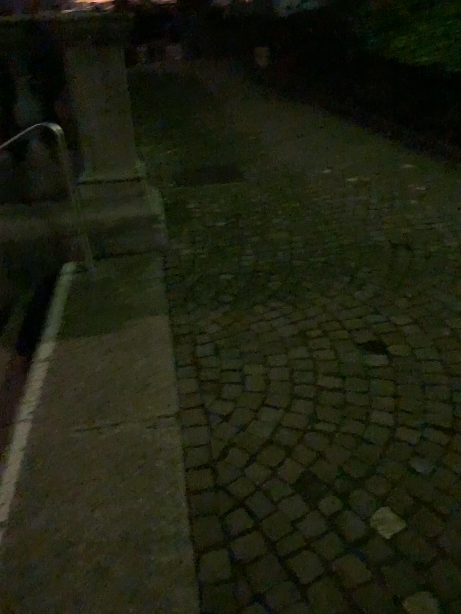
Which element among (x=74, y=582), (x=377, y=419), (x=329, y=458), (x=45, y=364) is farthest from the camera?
(x=45, y=364)

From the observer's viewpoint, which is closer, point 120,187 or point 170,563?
point 170,563

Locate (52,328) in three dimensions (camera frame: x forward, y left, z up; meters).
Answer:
(2.70, 0.94, -0.15)

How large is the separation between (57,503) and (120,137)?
237 centimetres

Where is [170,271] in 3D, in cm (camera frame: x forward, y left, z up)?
(320, 37, 18)

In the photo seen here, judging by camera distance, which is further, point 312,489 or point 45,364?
point 45,364

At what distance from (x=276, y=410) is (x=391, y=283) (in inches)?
48.9

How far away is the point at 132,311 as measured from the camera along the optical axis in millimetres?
2799

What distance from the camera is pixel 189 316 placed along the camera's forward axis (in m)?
2.72

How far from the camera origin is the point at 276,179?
4668mm

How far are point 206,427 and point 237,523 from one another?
0.45 m

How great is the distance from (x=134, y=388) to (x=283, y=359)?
687 mm

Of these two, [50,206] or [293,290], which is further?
[50,206]

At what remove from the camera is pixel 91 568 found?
1469mm

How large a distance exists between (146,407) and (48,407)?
43 centimetres

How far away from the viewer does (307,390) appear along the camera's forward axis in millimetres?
2145

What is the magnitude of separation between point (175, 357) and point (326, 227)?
1.82m

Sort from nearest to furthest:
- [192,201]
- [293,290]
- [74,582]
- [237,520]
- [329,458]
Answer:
[74,582], [237,520], [329,458], [293,290], [192,201]

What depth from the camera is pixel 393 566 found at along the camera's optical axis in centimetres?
144

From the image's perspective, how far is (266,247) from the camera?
348 cm

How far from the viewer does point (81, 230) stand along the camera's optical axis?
339 cm

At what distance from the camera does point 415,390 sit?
208cm

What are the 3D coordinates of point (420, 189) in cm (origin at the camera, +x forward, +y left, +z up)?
(427, -160, 93)
